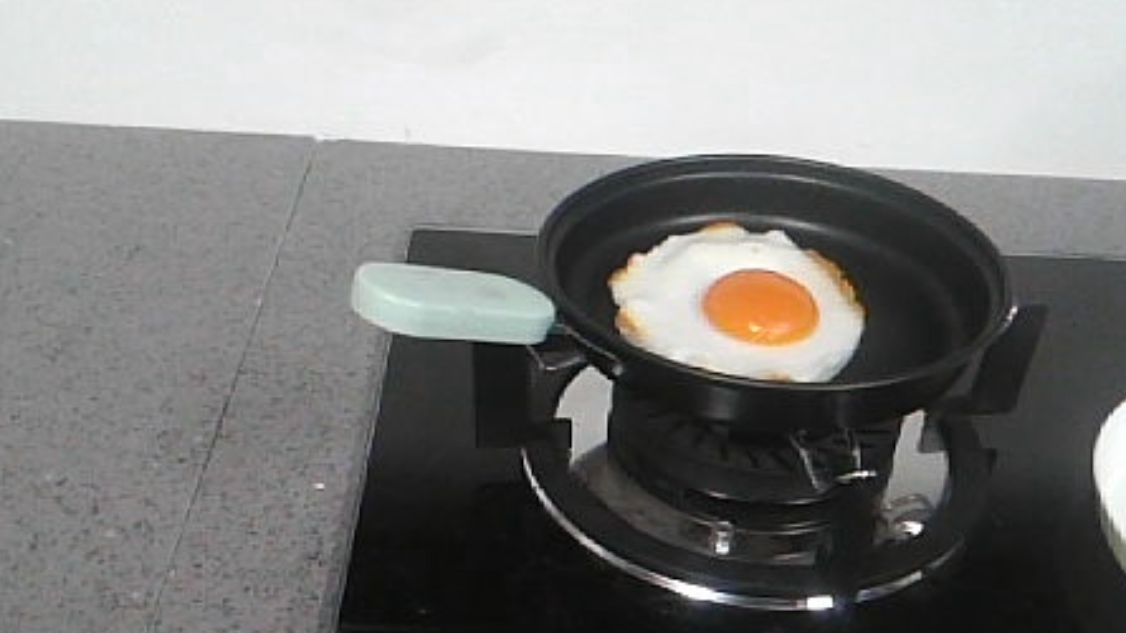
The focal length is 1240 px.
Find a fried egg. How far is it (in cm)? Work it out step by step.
Location: (724, 297)
Edge pixels: (610, 279), (865, 321)
Size in the image = sqrt((865 - 610)^2 + (321 - 279)^2) = 258 px
Physical size ≈ 9.2 cm
Distance from the camera = focal length * physical size / size in the image = 1240 * 9.2 / 258 = 44.2 cm
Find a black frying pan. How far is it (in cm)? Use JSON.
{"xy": [927, 272], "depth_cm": 46.2}
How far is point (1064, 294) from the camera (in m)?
0.601
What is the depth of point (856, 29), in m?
0.655
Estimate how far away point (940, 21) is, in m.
0.652
